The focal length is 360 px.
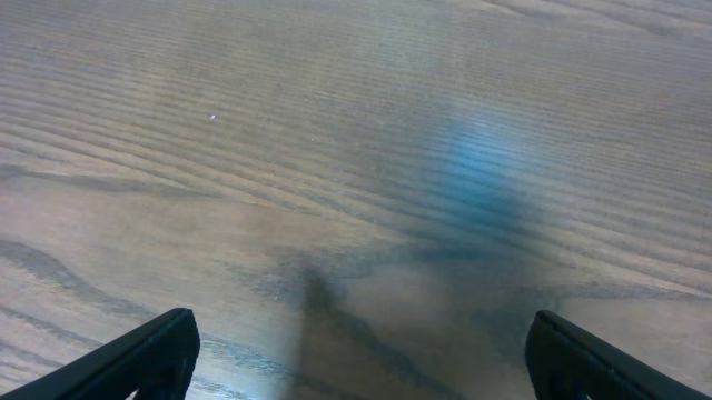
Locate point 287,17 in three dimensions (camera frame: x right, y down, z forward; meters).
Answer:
(-0.050, -0.129, 0.253)

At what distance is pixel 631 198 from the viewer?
191mm

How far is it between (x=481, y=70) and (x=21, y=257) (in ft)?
0.912

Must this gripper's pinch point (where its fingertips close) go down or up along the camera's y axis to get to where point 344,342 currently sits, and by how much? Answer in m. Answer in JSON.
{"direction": "down", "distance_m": 0.031}

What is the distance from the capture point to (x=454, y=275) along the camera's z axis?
0.175 meters

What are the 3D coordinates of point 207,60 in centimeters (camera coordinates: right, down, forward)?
(-10.0, -9.3, 23.6)

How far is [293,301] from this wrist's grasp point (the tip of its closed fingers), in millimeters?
83

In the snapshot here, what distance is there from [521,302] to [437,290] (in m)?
0.039

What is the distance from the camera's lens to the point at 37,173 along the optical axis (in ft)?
0.666

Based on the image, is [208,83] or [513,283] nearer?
[513,283]

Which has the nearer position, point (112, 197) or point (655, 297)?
point (655, 297)

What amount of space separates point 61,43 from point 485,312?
31.8 centimetres

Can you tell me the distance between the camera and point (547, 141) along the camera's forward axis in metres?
0.207

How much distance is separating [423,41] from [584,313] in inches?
7.34

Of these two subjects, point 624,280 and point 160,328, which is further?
point 624,280

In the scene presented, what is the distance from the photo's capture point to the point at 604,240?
181 millimetres

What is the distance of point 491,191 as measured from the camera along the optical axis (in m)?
0.194

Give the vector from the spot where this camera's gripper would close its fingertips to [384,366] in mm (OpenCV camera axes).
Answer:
(12, 39, 64)

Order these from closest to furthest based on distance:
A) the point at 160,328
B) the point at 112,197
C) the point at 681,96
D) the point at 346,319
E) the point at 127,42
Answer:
the point at 160,328 → the point at 346,319 → the point at 112,197 → the point at 681,96 → the point at 127,42

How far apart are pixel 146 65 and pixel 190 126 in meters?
0.064

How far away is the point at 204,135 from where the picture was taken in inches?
8.34

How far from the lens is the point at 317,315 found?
16.9cm

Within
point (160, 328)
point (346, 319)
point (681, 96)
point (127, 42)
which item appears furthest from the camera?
point (127, 42)

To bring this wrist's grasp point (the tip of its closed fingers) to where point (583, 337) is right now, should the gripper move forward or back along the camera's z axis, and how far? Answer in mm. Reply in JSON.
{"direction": "back", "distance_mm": 18}

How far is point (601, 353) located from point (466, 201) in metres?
0.126

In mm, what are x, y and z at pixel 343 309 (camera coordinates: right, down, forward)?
(-7, 51, 170)

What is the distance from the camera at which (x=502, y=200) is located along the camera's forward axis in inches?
7.54
